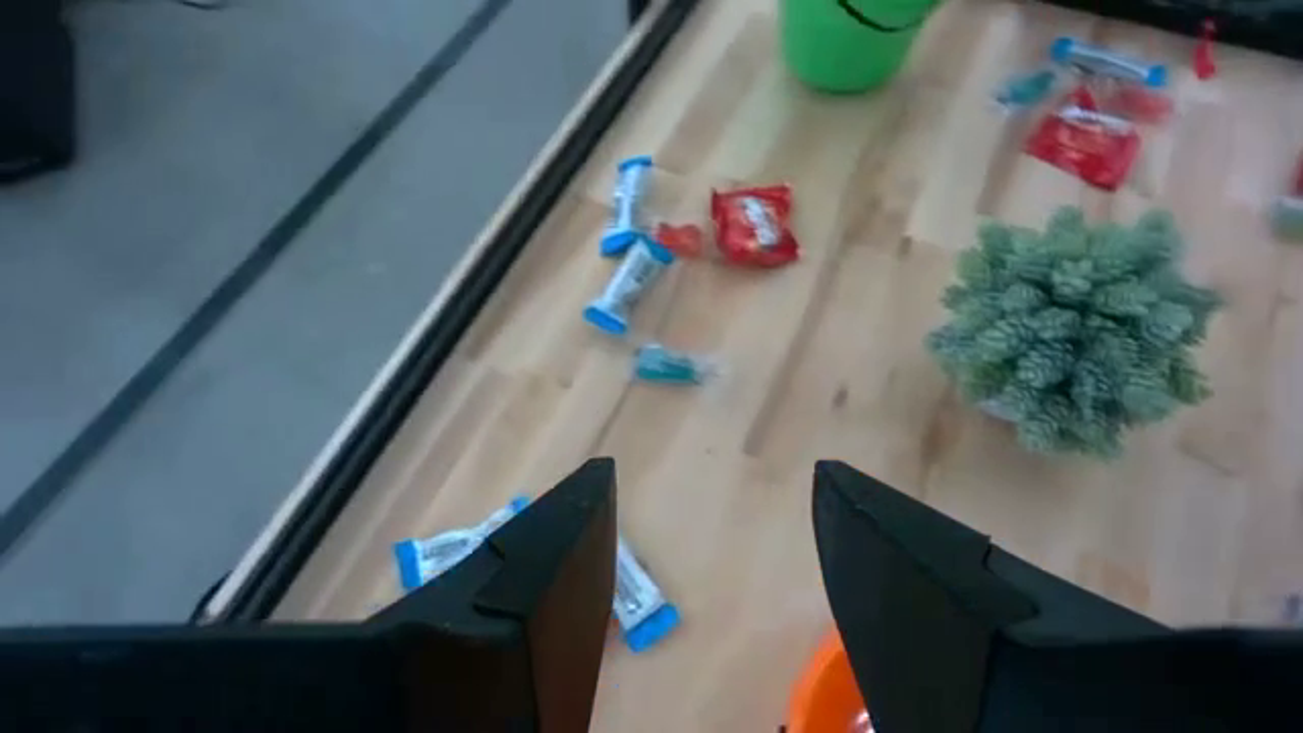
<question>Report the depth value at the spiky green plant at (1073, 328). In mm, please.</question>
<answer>About 350 mm.</answer>
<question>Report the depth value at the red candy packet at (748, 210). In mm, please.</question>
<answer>About 526 mm.</answer>
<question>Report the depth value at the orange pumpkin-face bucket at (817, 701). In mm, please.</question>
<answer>About 273 mm.</answer>
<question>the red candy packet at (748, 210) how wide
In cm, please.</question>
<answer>About 5.8 cm.</answer>
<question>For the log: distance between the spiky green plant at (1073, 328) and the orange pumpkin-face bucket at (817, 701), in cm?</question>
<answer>About 23.6 cm.</answer>
